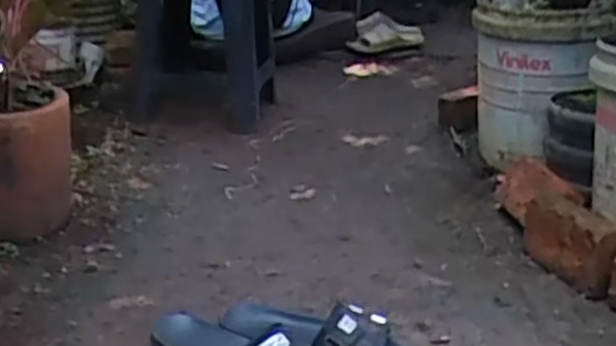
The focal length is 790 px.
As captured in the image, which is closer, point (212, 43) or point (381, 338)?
point (381, 338)

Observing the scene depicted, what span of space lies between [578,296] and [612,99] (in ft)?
1.028

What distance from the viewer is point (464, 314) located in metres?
1.176

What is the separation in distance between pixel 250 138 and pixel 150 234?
54.2 cm

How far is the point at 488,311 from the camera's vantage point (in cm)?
120.2

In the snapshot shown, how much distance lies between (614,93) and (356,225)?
523 millimetres

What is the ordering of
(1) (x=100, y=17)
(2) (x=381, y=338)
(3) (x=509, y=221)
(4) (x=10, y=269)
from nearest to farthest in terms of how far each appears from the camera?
(2) (x=381, y=338) → (4) (x=10, y=269) → (3) (x=509, y=221) → (1) (x=100, y=17)

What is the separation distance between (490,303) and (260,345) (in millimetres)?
438

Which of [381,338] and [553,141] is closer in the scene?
[381,338]

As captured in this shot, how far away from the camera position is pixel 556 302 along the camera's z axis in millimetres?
1230

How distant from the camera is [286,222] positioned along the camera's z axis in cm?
149.2

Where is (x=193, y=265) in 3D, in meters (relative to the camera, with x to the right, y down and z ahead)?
(-0.187, 0.150, 1.284)

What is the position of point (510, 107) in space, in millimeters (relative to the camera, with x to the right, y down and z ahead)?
(464, -151, 1804)

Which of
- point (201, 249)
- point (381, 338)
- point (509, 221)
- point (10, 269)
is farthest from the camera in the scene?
point (509, 221)

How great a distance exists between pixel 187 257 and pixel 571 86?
0.929 meters

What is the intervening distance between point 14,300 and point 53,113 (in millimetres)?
296

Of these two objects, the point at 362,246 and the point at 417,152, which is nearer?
the point at 362,246

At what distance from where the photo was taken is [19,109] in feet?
3.929

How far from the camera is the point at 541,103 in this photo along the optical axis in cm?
175.9

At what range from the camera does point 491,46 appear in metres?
1.816

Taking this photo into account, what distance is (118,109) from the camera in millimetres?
1849

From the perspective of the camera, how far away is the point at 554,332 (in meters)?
1.148

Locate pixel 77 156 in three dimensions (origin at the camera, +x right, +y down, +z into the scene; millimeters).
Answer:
(-480, -34, 1632)
